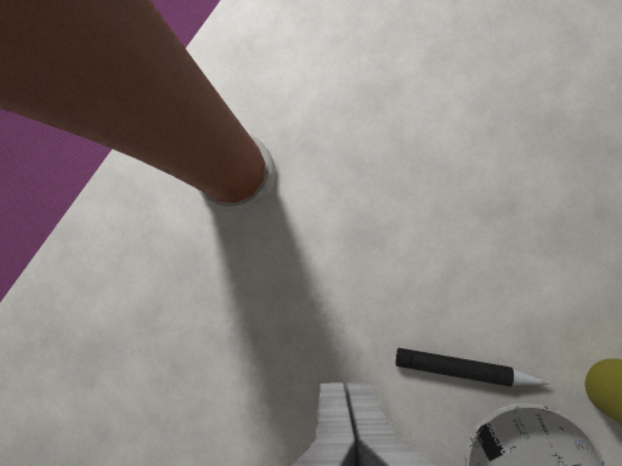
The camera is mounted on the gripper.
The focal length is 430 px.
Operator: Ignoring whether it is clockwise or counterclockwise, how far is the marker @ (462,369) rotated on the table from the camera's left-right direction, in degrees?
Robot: 9°
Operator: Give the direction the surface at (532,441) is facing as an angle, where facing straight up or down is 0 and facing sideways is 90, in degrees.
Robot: 0°
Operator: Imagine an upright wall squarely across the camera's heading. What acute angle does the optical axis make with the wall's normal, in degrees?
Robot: 79°
